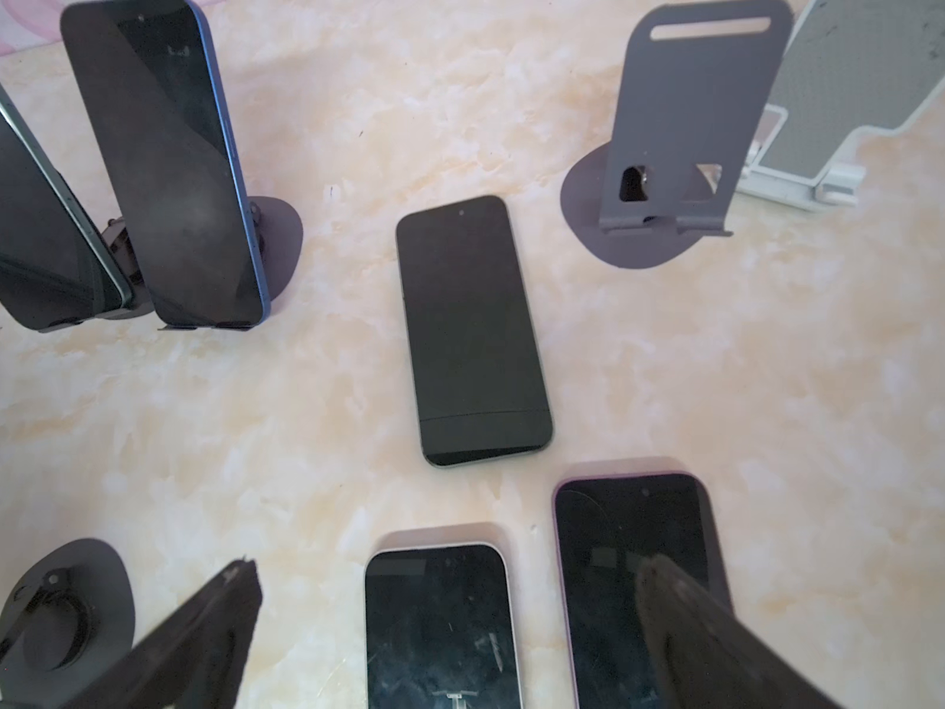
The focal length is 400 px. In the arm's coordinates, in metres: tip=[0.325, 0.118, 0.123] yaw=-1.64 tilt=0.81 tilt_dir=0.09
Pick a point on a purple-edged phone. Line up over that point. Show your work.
Purple-edged phone: pixel (611, 589)
Spot straight below the gripper: (478, 540)
Offset right in the image ≈ 0.058 m
Offset up in the image ≈ -0.019 m
Image right, in the arm's axes = (cos(yaw), sin(yaw)) = (cos(-1.64), sin(-1.64)) = (-0.069, -0.998)
Image up, in the arm's axes = (-sin(yaw), cos(yaw)) = (0.998, -0.069)
Move = offset right × image right + offset up × image up = 0.058 × (-0.069, -0.998) + (-0.019) × (0.998, -0.069) = (-0.023, -0.057) m
Target = tip + move = (0.325, 0.118) + (-0.023, -0.057) = (0.302, 0.061) m
Distance to move = √((-0.023)² + (-0.057)²) = 0.061 m
Lined up before moving (within 0.02 m)? 0.061 ≥ 0.02, so no
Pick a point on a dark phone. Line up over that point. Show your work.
Dark phone: pixel (471, 331)
Spot straight below the gripper: (478, 540)
Offset right in the image ≈ -0.001 m
Offset up in the image ≈ 0.102 m
Image right, in the arm's axes = (cos(yaw), sin(yaw)) = (cos(-1.64), sin(-1.64)) = (-0.069, -0.998)
Image up, in the arm's axes = (-sin(yaw), cos(yaw)) = (0.998, -0.069)
Move = offset right × image right + offset up × image up = -0.001 × (-0.069, -0.998) + 0.102 × (0.998, -0.069) = (0.102, -0.006) m
Target = tip + move = (0.325, 0.118) + (0.102, -0.006) = (0.427, 0.112) m
Distance to move = √(0.102² + (-0.006)²) = 0.102 m
Lined up before moving (within 0.02 m)? 0.102 ≥ 0.02, so no
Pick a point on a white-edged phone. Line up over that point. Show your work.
White-edged phone: pixel (440, 627)
Spot straight below the gripper: (478, 540)
Offset right in the image ≈ -0.020 m
Offset up in the image ≈ -0.034 m
Image right, in the arm's axes = (cos(yaw), sin(yaw)) = (cos(-1.64), sin(-1.64)) = (-0.069, -0.998)
Image up, in the arm's axes = (-sin(yaw), cos(yaw)) = (0.998, -0.069)
Move = offset right × image right + offset up × image up = -0.020 × (-0.069, -0.998) + (-0.034) × (0.998, -0.069) = (-0.033, 0.022) m
Target = tip + move = (0.325, 0.118) + (-0.033, 0.022) = (0.292, 0.140) m
Distance to move = √((-0.033)² + 0.022²) = 0.040 m
Lined up before moving (within 0.02 m)? 0.040 ≥ 0.02, so no
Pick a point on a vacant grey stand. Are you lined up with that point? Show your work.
Vacant grey stand: pixel (679, 123)
Spot straight below the gripper: (478, 540)
Offset right in the image ≈ 0.098 m
Offset up in the image ≈ 0.161 m
Image right, in the arm's axes = (cos(yaw), sin(yaw)) = (cos(-1.64), sin(-1.64)) = (-0.069, -0.998)
Image up, in the arm's axes = (-sin(yaw), cos(yaw)) = (0.998, -0.069)
Move = offset right × image right + offset up × image up = 0.098 × (-0.069, -0.998) + 0.161 × (0.998, -0.069) = (0.154, -0.109) m
Target = tip + move = (0.325, 0.118) + (0.154, -0.109) = (0.479, 0.009) m
Distance to move = √(0.154² + (-0.109)²) = 0.189 m
Lined up (within 0.02 m)? 0.189 ≥ 0.02, so no
